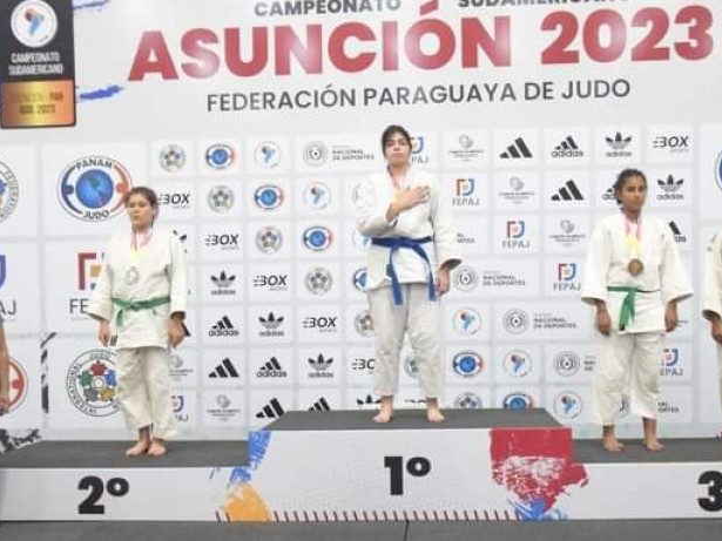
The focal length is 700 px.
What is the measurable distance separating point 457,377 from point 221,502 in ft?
5.82

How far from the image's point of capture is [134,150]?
4.74m

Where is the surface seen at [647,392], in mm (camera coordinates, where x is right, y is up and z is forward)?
(1474, -628, 3557)

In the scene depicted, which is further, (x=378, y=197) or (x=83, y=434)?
(x=83, y=434)

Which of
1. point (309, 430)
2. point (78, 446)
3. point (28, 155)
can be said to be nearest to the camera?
point (309, 430)

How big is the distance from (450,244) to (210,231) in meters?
1.83

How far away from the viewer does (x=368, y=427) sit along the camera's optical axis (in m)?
3.44

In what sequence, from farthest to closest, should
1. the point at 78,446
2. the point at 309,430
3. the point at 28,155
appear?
the point at 28,155 > the point at 78,446 > the point at 309,430

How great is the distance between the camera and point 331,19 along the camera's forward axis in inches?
180

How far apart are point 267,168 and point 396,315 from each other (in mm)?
1594

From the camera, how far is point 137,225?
3723 mm

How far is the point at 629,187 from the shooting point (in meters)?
3.55

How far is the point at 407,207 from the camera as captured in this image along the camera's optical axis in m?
3.41

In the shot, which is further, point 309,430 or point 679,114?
point 679,114

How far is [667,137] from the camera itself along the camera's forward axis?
170 inches

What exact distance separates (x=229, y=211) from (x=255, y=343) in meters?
0.89

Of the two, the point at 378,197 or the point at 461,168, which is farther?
the point at 461,168

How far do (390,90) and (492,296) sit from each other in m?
1.48

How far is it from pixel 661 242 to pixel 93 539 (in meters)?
3.11

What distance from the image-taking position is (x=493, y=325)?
14.8 ft

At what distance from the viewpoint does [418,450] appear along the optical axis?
3331mm

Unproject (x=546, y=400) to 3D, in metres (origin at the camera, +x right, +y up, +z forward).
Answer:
(1.20, -0.84, 4.50)

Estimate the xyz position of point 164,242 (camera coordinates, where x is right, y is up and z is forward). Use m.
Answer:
(-1.01, 0.15, 3.69)
